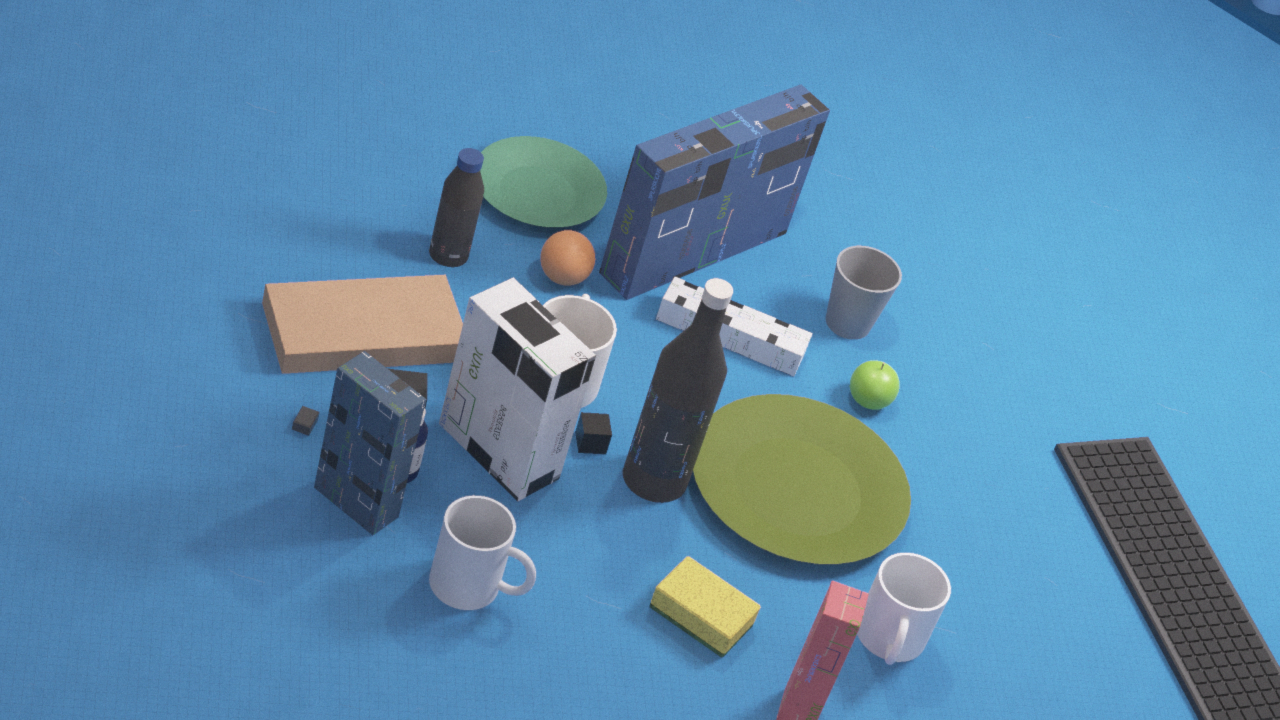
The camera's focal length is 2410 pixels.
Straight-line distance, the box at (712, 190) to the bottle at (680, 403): 1.3 feet.
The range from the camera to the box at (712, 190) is 9.5 feet.
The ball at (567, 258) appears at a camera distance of 9.5 feet.
